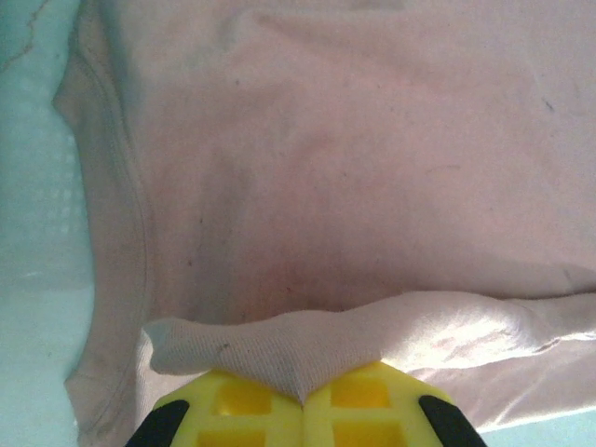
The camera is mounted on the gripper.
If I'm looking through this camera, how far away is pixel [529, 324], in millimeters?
232

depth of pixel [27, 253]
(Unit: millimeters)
161

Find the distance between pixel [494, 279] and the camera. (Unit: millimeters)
234

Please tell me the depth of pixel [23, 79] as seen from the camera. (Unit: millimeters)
152

